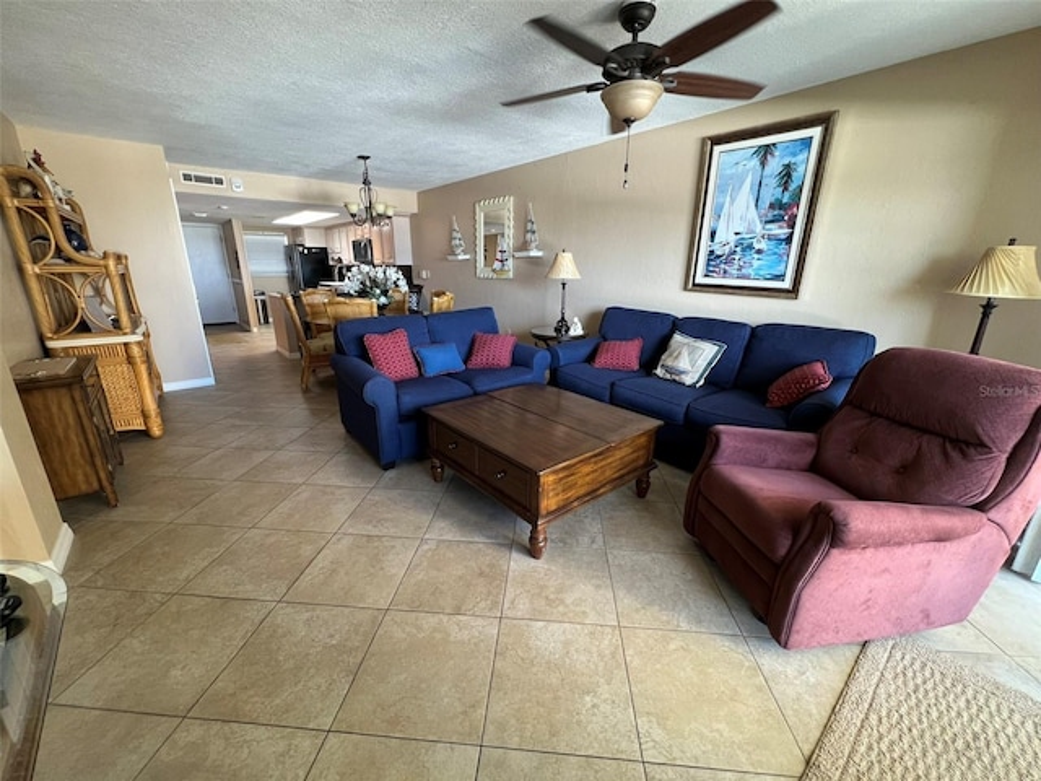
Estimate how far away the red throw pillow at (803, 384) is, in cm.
246.5
